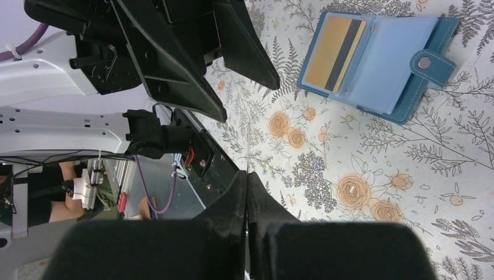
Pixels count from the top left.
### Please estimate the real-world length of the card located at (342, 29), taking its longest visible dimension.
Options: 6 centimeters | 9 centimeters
9 centimeters

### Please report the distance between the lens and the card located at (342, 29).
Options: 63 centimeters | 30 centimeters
30 centimeters

